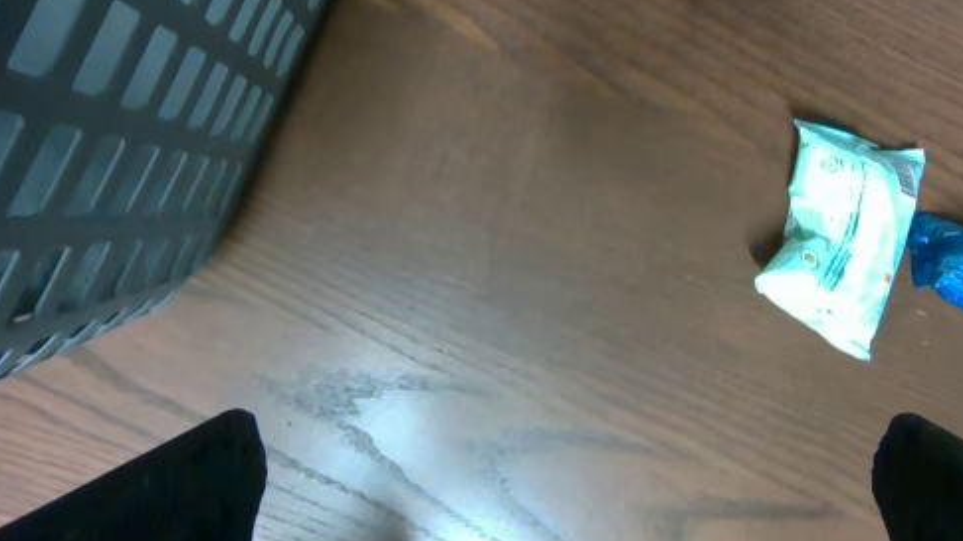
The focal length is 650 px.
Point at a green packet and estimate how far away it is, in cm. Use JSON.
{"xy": [827, 278], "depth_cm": 34.3}
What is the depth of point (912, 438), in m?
0.085
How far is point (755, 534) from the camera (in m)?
0.373
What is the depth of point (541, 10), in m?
0.371
